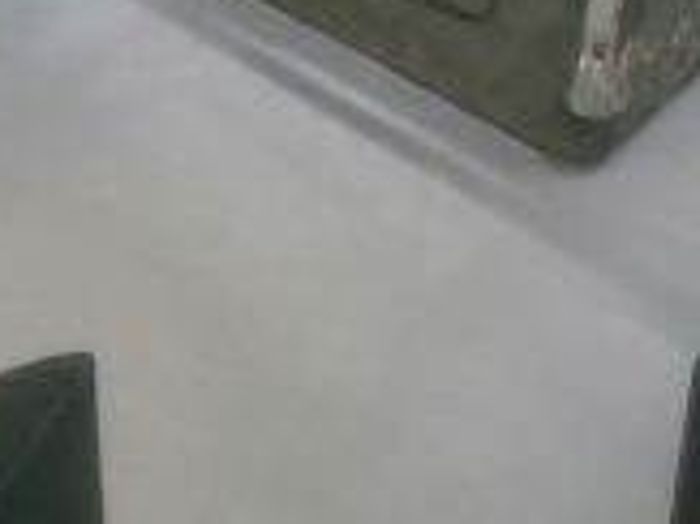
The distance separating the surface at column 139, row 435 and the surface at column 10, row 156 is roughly 107 millimeters.
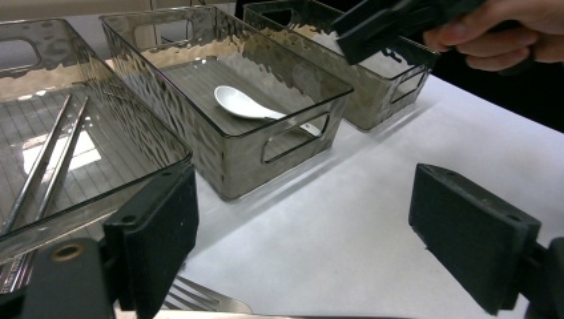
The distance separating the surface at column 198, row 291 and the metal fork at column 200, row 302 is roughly 8 millimeters.
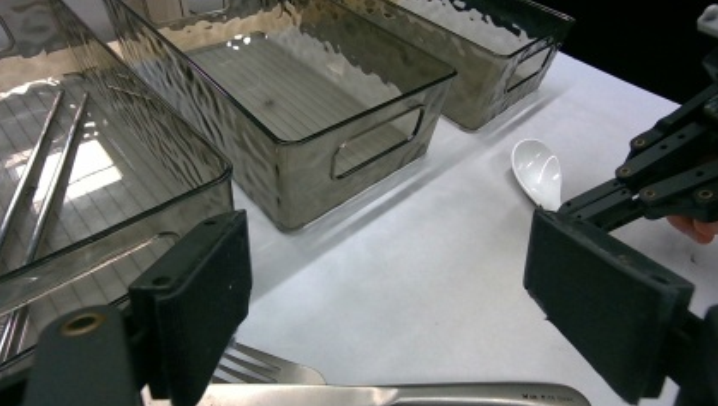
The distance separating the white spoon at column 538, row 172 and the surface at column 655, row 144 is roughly 101 millimeters.
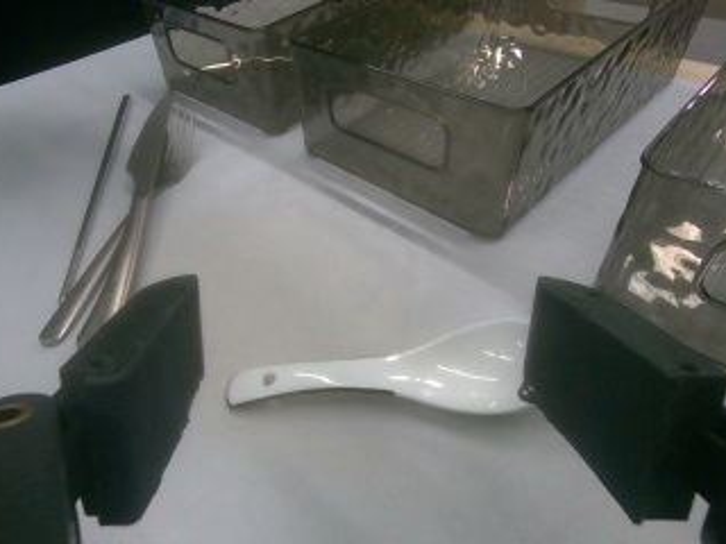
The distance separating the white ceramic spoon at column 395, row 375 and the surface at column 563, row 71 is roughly 329 millimeters.
